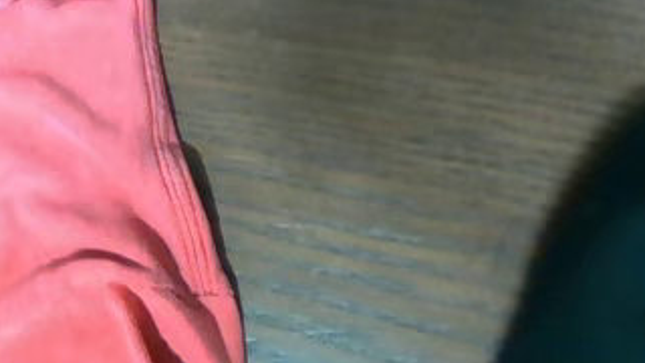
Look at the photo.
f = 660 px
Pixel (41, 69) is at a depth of 260 mm.
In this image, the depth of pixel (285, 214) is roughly 253 mm.
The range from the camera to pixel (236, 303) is 249 mm.
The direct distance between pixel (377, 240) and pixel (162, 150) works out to 89 mm.
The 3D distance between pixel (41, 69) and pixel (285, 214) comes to 115 mm.
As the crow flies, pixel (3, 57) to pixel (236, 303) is 139 mm.
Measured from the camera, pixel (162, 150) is 248 mm away.
